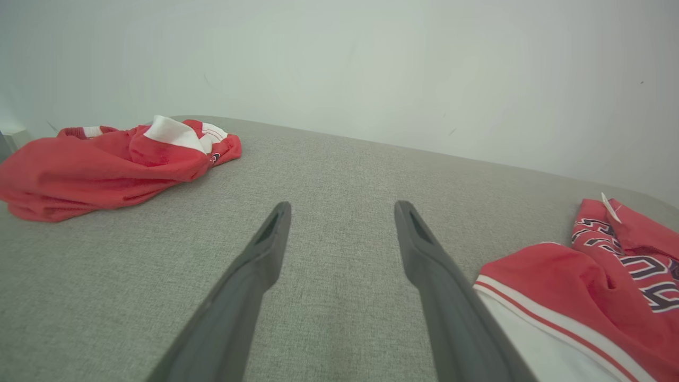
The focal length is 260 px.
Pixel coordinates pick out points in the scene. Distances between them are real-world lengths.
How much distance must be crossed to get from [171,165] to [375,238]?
0.678ft

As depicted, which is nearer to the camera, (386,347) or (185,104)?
(386,347)

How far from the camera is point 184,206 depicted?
0.248m

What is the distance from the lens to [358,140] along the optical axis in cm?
45.7

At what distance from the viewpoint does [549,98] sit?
1.862 feet

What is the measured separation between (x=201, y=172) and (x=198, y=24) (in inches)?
17.96

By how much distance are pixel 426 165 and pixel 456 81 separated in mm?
298

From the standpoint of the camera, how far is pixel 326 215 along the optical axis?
0.262 metres

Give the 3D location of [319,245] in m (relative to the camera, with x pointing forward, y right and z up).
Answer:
(0.230, -0.018, -0.039)

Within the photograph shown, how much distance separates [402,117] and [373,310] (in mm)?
522

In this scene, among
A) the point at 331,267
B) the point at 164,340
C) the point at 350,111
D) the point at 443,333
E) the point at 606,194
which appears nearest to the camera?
the point at 443,333

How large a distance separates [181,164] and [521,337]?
32.7 centimetres

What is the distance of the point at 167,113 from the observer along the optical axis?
2.058 feet

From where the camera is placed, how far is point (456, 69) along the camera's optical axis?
1.800 feet

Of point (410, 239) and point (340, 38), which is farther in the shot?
point (340, 38)

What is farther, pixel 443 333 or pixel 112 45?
pixel 112 45

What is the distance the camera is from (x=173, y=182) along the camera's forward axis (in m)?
0.256

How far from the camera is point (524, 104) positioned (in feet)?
1.895

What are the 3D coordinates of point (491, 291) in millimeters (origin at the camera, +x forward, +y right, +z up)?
(208, 125, -73)

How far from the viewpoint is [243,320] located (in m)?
0.067

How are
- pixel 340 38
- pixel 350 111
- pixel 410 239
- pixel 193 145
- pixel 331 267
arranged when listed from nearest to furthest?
pixel 410 239 → pixel 331 267 → pixel 193 145 → pixel 340 38 → pixel 350 111

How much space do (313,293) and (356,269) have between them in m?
0.042

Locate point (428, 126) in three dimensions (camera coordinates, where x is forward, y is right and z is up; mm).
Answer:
(618, 216, 188)
